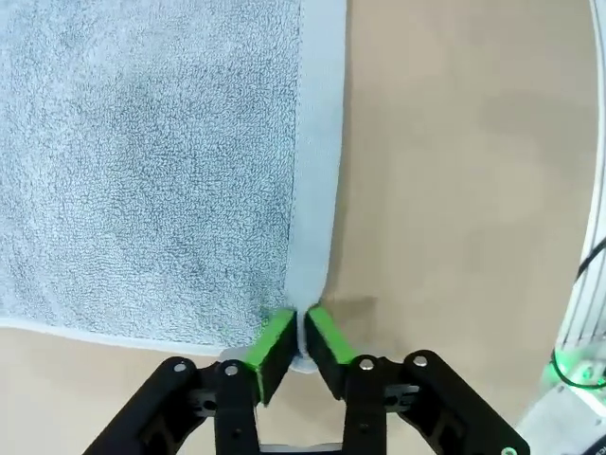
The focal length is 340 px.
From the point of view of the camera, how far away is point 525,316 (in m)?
0.16

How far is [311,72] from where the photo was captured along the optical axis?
128mm

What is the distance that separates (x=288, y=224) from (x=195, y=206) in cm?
4.1

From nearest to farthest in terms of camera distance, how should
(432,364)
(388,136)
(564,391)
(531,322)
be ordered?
(432,364)
(388,136)
(531,322)
(564,391)

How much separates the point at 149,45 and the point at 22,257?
0.14 m

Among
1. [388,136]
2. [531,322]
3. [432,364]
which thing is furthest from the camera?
[531,322]

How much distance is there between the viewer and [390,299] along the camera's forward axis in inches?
6.05

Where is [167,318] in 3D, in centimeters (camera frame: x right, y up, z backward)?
(-6.6, -4.2, -15.7)

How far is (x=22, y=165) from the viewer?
0.446 ft

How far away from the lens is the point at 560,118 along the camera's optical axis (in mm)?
130

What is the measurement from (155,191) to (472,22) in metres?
0.16

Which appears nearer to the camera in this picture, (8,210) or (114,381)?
(8,210)

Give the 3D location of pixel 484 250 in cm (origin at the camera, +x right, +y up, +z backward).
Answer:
(8.7, -0.8, -14.8)

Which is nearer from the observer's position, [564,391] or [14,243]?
[14,243]

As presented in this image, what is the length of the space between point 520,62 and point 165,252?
0.19m

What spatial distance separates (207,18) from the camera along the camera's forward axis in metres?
0.12

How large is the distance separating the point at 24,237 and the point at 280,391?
0.544 ft

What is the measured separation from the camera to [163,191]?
0.14 meters

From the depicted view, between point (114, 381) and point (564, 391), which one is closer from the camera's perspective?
point (114, 381)

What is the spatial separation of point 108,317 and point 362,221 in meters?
0.14

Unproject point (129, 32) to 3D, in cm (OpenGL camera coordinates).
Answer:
(-7.7, 9.0, -12.1)

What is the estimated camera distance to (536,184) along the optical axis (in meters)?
0.14

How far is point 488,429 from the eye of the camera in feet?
0.27
